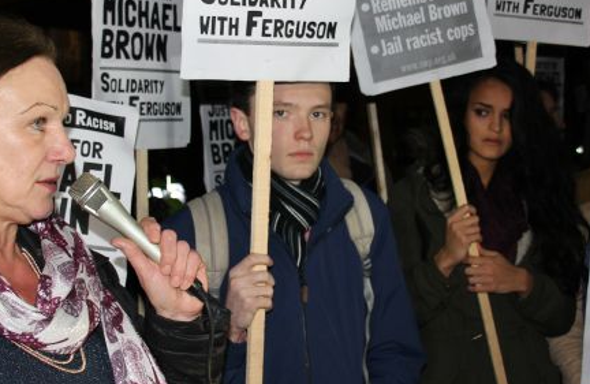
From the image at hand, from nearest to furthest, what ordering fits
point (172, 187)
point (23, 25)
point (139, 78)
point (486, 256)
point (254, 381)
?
point (23, 25), point (254, 381), point (486, 256), point (139, 78), point (172, 187)

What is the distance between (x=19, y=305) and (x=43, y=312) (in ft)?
0.18

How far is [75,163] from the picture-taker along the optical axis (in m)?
3.51

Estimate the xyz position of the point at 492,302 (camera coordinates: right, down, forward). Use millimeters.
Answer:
(814, 457, 3634)

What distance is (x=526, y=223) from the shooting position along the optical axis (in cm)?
371

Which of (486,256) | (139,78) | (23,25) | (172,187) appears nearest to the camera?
(23,25)

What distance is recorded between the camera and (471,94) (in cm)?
383

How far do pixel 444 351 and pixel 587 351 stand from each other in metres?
0.53

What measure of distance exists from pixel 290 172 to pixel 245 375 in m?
0.67

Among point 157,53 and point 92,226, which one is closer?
point 92,226

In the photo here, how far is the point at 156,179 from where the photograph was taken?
807 centimetres

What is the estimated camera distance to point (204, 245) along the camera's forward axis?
275 cm

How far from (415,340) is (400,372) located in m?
0.12

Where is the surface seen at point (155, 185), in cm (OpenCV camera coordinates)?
(-128, -6, 784)

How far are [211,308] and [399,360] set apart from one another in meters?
1.09

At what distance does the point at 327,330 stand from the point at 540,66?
722 centimetres

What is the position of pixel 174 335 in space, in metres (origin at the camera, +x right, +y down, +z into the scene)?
(-0.29, 0.34, 2.06)

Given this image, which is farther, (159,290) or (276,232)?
(276,232)

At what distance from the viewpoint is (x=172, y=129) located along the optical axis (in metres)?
4.45

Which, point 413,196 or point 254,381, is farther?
point 413,196

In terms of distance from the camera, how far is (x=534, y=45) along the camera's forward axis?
15.1 ft

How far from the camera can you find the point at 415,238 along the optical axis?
3.59 m

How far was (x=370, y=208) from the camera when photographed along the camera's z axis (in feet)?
9.77
